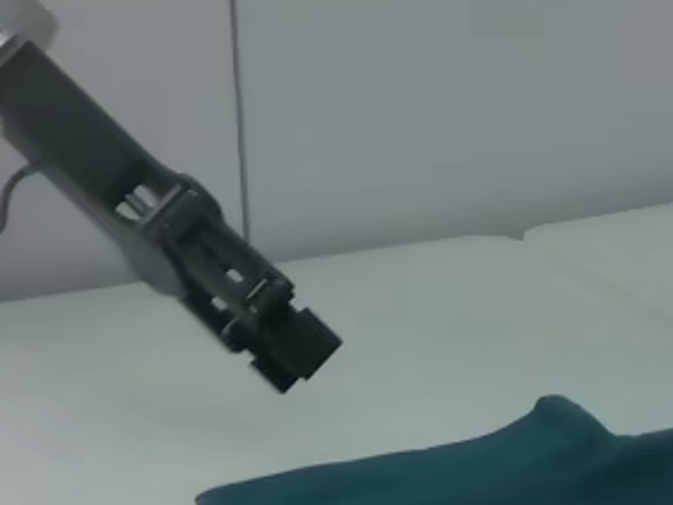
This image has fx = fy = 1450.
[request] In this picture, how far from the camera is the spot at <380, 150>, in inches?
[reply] ~37.5in.
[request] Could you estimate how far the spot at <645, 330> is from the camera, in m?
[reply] ~0.785m.
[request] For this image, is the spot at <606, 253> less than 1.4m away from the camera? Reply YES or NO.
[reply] YES.
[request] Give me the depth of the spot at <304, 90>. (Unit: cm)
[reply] ~92.2cm.
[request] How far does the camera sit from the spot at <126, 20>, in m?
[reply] ~0.872m.
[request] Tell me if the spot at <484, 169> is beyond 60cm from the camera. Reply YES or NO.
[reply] YES.
